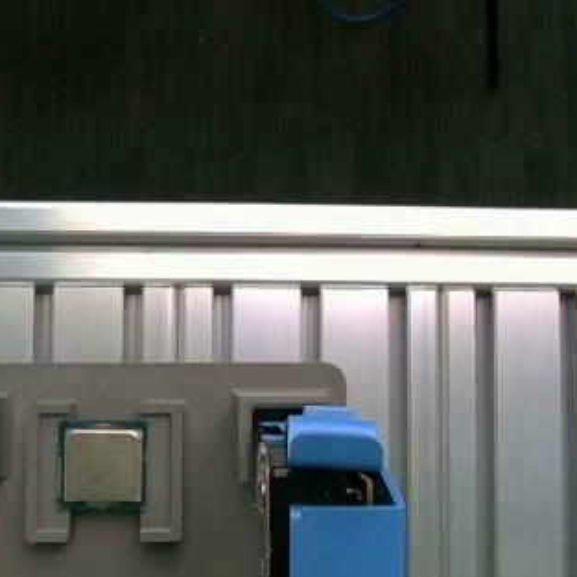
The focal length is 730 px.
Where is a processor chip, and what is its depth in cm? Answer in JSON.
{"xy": [102, 454], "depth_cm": 30.2}
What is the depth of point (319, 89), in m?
1.17
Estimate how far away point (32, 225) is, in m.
0.32
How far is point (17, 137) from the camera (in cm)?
113.1
